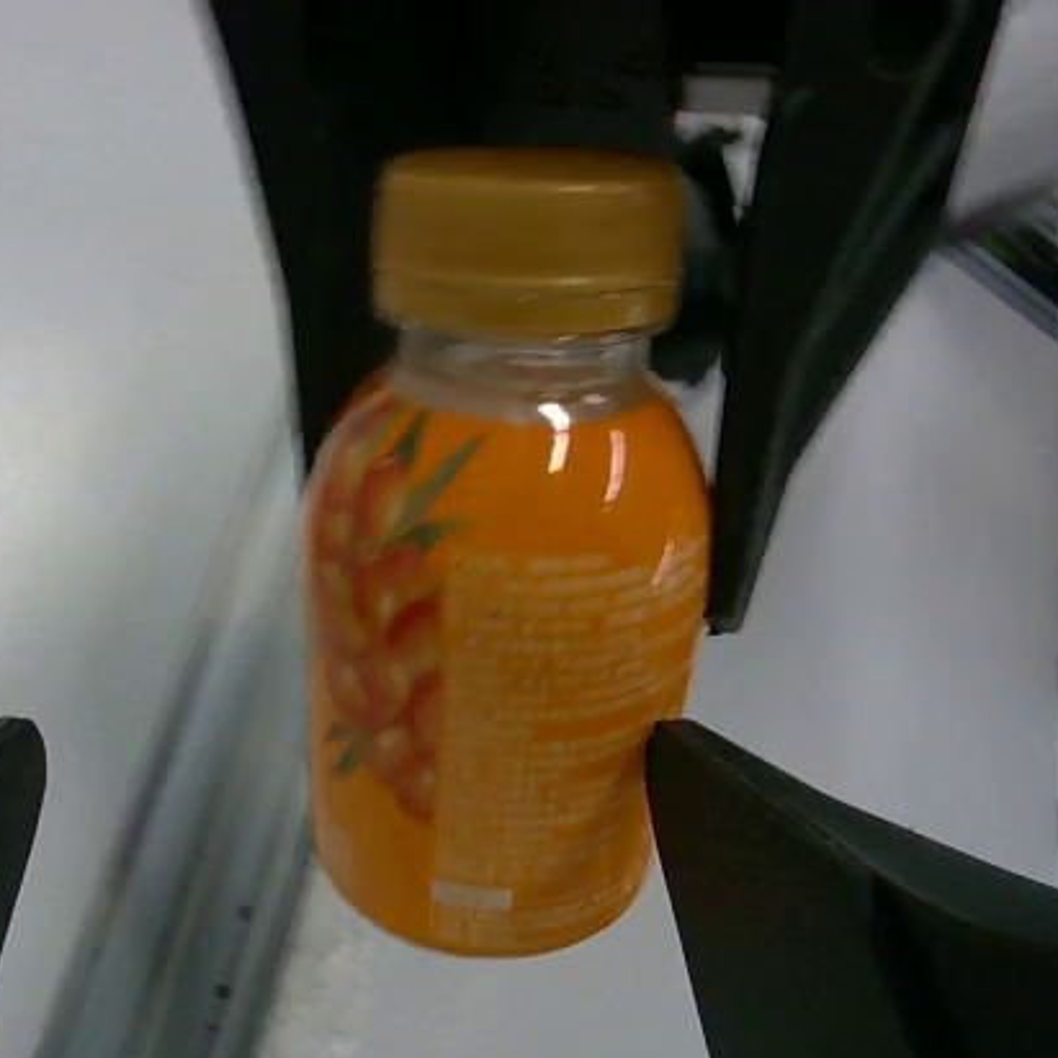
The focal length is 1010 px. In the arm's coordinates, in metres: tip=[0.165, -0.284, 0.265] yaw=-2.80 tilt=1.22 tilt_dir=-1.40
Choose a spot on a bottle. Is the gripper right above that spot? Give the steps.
Bottle: pixel (508, 513)
Where the gripper would land: (337, 743)
Offset right in the image: about 0.009 m
Offset up in the image: about 0.025 m
Image right, in the arm's axes = (cos(yaw), sin(yaw)) = (cos(-2.80), sin(-2.80)) = (-0.942, -0.335)
Image up, in the arm's axes = (-sin(yaw), cos(yaw)) = (0.335, -0.942)
Move = offset right * image right + offset up * image up = 0.009 * (-0.942, -0.335) + 0.025 * (0.335, -0.942) = (0.000, -0.027) m
Target = tip + move = (0.165, -0.284) + (0.000, -0.027) = (0.165, -0.311) m
Length of the move = sqrt(0.000^2 + (-0.027)^2) = 0.027 m
Lined up (within 0.02 m)? 0.027 >= 0.02, so no
